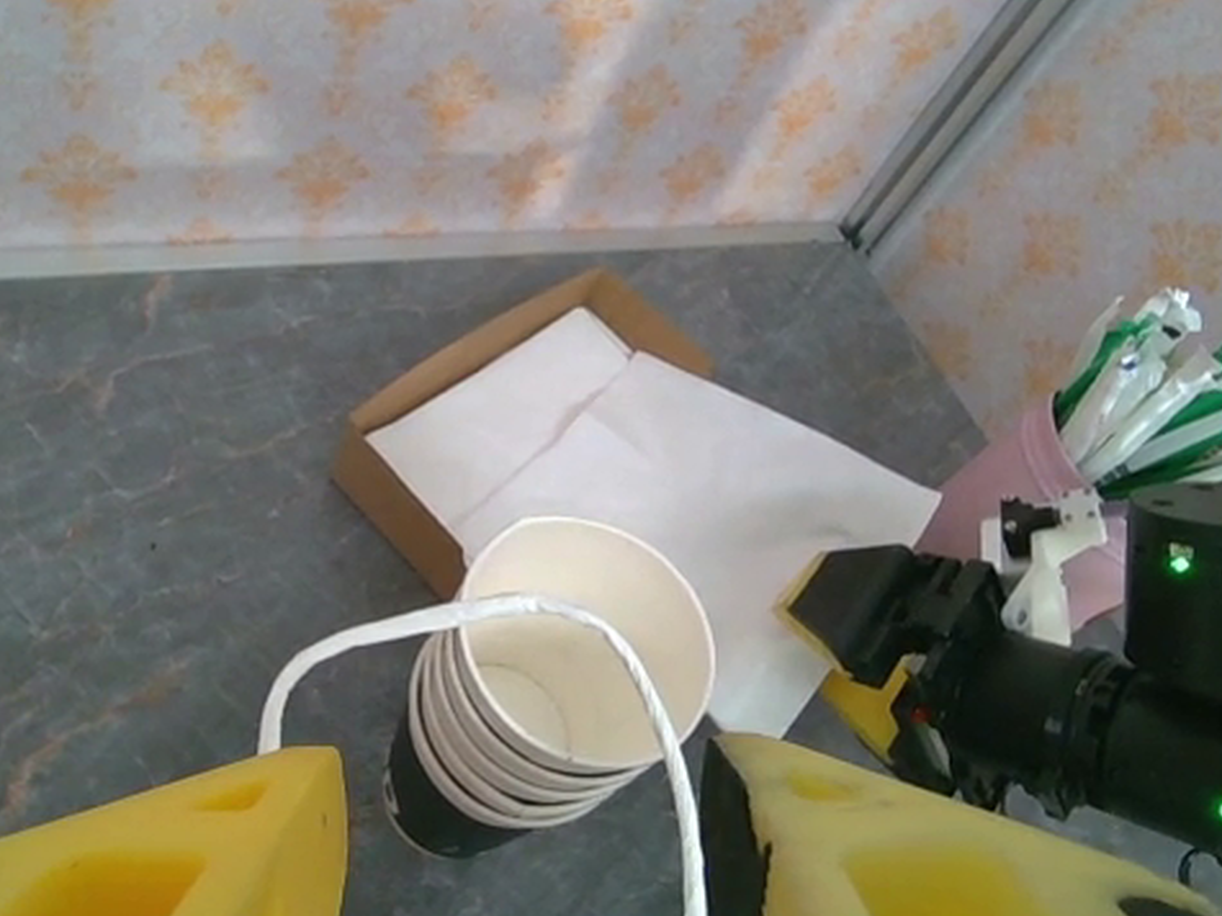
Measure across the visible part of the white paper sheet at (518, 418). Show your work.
Real size ~ 5.9 cm
Opposite edges: (478, 371), (544, 447)
Size in pixels = sqrt((544 - 478)**2 + (447 - 371)**2) = 101 px
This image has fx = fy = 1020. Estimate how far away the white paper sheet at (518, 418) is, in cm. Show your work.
Distance from the camera = focal length * real size / size in pixels = 1020 * 5.9 / 101 = 59.6 cm
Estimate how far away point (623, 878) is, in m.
0.463
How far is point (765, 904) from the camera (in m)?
0.069
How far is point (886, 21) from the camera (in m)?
0.703
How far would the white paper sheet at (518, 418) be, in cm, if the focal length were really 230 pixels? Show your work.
Distance from the camera = focal length * real size / size in pixels = 230 * 5.9 / 101 = 13.4 cm
